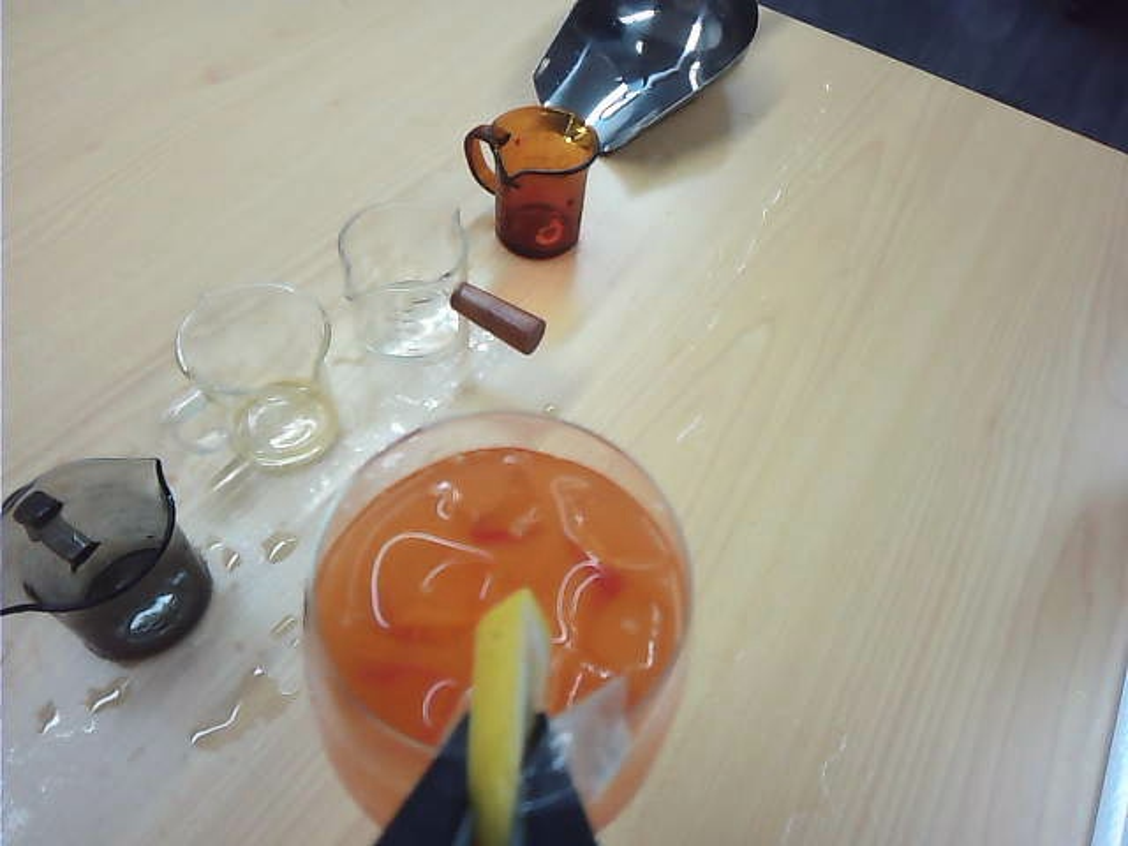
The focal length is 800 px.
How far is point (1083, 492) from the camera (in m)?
0.40
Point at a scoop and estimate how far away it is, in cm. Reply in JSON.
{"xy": [624, 62], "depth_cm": 55.5}
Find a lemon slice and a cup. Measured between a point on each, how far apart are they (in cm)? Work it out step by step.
Lemon slice: at (512, 635), depth ≈ 9.9 cm
Cup: at (547, 148), depth ≈ 43.5 cm
Gap in the image plane ≈ 17.6 cm
Depth gap = 43.5 - 9.9 = 33.6 cm
Straight-line distance = sqrt(gap in the image plane^2 + depth gap^2) = sqrt(17.6^2 + 33.6^2) = 37.9 cm
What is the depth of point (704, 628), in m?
0.34
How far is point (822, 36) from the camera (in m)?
0.63
